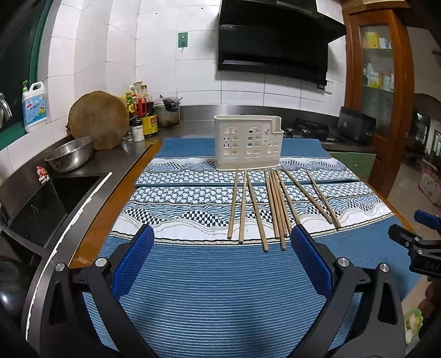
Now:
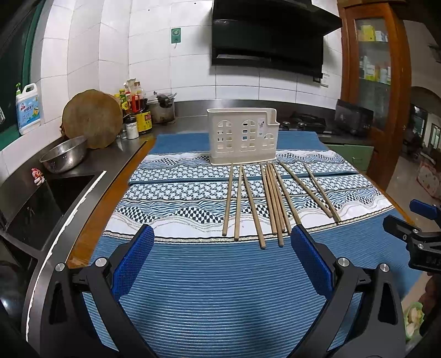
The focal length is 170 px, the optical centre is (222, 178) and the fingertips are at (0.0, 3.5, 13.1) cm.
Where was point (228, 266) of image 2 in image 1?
[232, 267]
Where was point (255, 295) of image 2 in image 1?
[258, 295]
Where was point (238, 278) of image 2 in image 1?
[242, 278]
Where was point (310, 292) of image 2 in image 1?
[311, 293]
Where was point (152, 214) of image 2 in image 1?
[159, 216]
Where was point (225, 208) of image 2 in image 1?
[230, 212]
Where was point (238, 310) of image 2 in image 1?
[242, 309]
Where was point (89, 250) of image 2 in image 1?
[95, 249]
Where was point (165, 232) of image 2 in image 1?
[171, 233]
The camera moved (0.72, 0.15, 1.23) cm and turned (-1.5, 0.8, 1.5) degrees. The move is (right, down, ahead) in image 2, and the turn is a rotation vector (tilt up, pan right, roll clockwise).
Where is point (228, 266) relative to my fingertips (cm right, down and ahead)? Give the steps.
Same point in image 1: (232, 267)
Lens distortion: too large to triangulate
Estimated depth ≈ 21.1 cm
Right of the camera ≈ 0.8 cm
Down from the camera ≈ 12.1 cm
Offset = (right, down, depth) - fingertips = (0.8, 12.1, 21.1) - (0.0, 3.5, 13.1) = (0.8, 8.6, 8.0) cm
Between the fingers? no
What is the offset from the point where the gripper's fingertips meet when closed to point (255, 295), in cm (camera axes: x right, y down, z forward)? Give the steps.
Same point in image 1: (258, 295)
Lens distortion: too large to triangulate
Estimated depth ≈ 17.1 cm
Right of the camera ≈ 4.1 cm
Down from the camera ≈ 14.6 cm
Offset = (right, down, depth) - fingertips = (4.1, 14.6, 17.1) - (0.0, 3.5, 13.1) = (4.1, 11.1, 4.0) cm
Between the fingers? no
